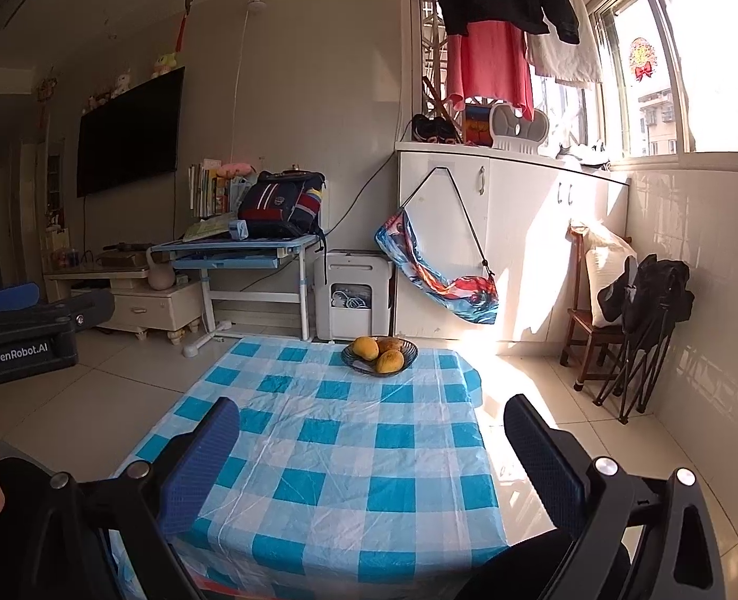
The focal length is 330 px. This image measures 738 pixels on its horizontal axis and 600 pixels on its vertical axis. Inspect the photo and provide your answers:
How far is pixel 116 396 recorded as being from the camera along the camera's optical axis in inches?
41.82

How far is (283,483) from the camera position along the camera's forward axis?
33.2 cm

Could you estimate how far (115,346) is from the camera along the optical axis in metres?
1.49

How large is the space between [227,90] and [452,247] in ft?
5.03

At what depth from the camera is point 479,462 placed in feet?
1.18

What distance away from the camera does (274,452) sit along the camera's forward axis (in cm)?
38.4

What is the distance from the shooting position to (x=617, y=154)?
137.2cm

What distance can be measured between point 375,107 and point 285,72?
55.0cm

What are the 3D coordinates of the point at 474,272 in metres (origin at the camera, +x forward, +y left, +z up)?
(1.413, -0.476, 0.126)

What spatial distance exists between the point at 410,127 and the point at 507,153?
1.849 ft

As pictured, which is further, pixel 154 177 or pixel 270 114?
pixel 154 177

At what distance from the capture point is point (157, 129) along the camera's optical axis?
1.53 m

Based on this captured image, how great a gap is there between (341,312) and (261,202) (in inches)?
25.13

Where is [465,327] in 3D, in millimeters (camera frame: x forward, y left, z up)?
(1522, -464, -129)

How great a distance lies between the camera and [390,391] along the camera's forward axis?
0.54 m

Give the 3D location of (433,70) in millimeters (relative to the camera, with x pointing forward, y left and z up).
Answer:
(1558, -377, 1366)

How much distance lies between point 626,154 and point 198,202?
2.44m

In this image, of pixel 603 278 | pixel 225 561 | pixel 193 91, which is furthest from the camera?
pixel 193 91

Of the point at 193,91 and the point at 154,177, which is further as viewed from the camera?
the point at 154,177

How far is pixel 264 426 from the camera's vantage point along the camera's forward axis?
17.16 inches

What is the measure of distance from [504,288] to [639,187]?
2.986ft

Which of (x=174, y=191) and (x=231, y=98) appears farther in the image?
(x=174, y=191)

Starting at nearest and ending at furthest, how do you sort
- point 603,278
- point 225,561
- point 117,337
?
point 225,561 → point 603,278 → point 117,337
